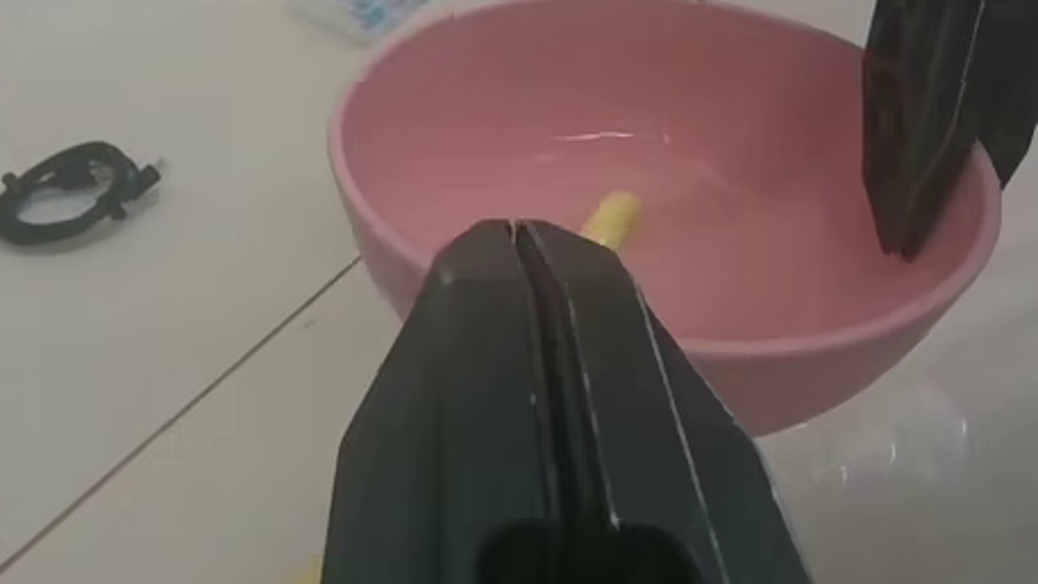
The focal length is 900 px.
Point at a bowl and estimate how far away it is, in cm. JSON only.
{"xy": [682, 194], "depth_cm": 23.1}
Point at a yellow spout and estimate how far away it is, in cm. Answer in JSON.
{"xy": [609, 217], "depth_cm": 21.4}
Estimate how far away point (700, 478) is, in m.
0.060
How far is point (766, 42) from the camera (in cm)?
23.2
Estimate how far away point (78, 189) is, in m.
0.422
